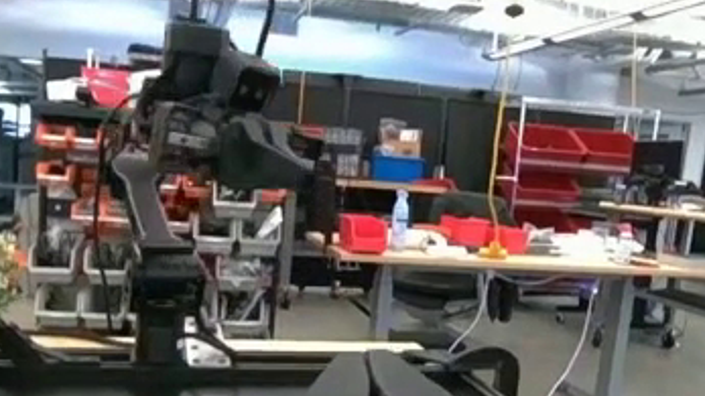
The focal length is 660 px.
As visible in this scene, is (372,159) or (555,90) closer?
(372,159)

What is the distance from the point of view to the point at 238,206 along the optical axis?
2.11 meters

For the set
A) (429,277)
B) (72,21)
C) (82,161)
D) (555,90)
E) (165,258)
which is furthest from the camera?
(555,90)

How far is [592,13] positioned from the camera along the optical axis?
5.18 meters

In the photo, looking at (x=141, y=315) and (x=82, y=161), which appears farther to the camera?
(x=82, y=161)

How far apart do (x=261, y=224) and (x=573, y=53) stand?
155.65 inches

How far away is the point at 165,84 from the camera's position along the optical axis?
2.060ft

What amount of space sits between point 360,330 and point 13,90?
10.062 feet

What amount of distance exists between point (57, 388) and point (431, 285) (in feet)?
8.89

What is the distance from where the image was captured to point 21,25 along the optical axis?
4.61 meters

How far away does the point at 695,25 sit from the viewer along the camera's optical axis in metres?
5.24

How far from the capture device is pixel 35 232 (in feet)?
7.13

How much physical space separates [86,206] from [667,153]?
10.766 feet

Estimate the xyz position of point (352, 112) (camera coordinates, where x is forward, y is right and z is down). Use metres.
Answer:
(3.993, -0.013, -0.496)

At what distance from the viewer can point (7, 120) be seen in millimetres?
4502

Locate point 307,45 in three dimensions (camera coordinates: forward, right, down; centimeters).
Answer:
(489.8, -34.0, -109.2)

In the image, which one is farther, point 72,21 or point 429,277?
point 72,21

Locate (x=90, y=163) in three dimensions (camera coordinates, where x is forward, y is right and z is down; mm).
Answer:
(2071, -845, -111)

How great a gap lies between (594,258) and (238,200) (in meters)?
1.43

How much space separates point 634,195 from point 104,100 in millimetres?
2817

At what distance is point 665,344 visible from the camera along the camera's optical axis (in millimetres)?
4116

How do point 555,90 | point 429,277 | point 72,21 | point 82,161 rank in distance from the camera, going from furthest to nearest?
point 555,90
point 72,21
point 429,277
point 82,161

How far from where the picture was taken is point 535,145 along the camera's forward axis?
12.330ft
